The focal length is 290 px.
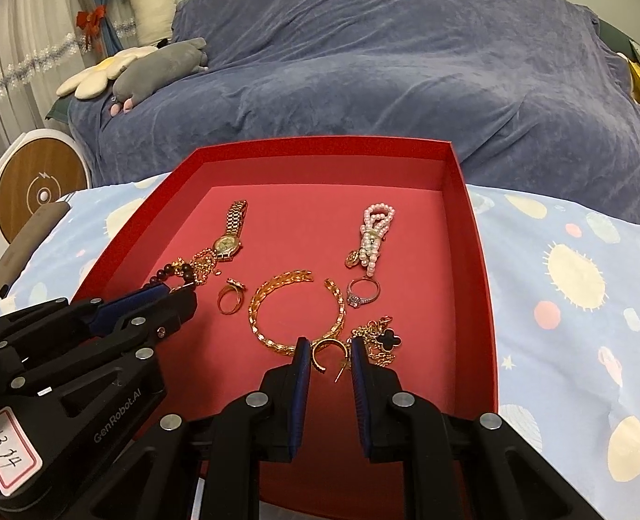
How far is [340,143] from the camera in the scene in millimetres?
226

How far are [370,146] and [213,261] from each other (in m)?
0.15

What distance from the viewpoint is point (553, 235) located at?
0.19 meters

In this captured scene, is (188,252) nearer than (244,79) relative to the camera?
Yes

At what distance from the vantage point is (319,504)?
3.80 inches

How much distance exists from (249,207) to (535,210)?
0.27m

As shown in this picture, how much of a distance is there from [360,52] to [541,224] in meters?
0.82

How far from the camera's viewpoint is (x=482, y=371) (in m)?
0.09

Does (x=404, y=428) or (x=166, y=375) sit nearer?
(x=404, y=428)

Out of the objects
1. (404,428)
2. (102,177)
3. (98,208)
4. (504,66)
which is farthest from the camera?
(102,177)

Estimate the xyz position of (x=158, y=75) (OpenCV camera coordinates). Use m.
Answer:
(-0.622, -0.708, 0.796)

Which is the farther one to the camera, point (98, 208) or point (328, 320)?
point (98, 208)

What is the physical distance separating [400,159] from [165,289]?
7.92 inches

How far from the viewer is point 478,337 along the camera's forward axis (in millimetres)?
107

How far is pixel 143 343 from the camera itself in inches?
3.70

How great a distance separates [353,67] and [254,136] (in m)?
0.32

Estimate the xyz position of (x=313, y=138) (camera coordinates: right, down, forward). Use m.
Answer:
(-0.006, -0.103, 0.228)

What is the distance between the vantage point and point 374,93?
0.57 metres

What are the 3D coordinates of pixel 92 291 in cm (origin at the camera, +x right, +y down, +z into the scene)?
(-16.3, 2.1, 15.6)

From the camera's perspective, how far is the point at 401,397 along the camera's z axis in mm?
76

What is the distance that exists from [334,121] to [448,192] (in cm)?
50.5

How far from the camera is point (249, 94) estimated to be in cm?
64.7

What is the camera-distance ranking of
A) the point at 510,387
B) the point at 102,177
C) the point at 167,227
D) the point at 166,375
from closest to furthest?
the point at 510,387 → the point at 166,375 → the point at 167,227 → the point at 102,177
